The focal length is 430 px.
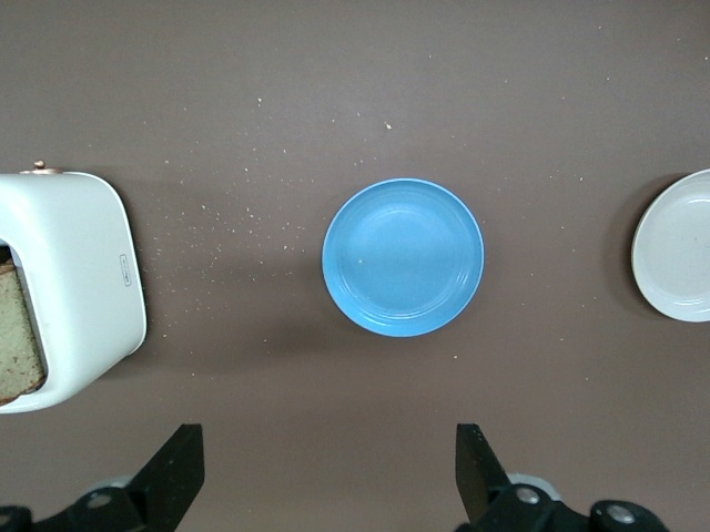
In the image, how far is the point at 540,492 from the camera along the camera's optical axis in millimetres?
104

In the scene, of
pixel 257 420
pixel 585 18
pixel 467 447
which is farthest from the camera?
pixel 257 420

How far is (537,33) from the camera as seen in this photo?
498 mm

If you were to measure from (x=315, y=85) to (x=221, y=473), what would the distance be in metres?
0.54

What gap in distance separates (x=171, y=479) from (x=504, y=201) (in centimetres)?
50.0

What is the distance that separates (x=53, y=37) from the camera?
18.90 inches

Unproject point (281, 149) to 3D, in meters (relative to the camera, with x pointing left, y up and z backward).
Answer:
(0.093, 0.146, -0.515)

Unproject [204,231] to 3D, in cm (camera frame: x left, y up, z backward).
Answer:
(19.1, 4.9, -53.3)

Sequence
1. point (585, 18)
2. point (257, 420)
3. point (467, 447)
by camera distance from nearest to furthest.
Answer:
point (467, 447) < point (585, 18) < point (257, 420)

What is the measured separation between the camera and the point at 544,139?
1.719 feet

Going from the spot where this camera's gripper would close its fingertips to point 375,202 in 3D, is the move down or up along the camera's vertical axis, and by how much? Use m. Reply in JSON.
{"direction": "up", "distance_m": 0.145}

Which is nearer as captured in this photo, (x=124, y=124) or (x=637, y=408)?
(x=124, y=124)

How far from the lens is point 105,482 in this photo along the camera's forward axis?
60.3 cm

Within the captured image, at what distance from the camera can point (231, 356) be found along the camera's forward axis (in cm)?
56.9

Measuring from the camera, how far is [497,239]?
1.801 ft

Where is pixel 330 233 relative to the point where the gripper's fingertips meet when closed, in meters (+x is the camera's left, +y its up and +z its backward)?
(0.024, 0.107, -0.354)

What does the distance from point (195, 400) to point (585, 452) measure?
0.56 metres

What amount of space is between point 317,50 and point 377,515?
638 millimetres

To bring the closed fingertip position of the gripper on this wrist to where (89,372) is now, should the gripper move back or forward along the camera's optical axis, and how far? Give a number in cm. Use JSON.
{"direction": "forward", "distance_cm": 26.2}

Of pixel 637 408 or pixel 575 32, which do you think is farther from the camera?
pixel 637 408

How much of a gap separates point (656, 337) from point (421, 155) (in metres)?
0.41

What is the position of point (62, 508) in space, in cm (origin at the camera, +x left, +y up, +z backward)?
(42.2, -33.9, -60.9)

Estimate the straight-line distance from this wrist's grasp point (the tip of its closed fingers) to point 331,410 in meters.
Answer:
0.45

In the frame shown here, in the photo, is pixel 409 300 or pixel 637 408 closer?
pixel 409 300

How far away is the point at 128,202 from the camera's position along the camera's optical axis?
0.52 meters

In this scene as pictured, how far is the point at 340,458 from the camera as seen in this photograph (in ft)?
2.00

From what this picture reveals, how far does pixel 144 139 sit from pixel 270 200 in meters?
0.16
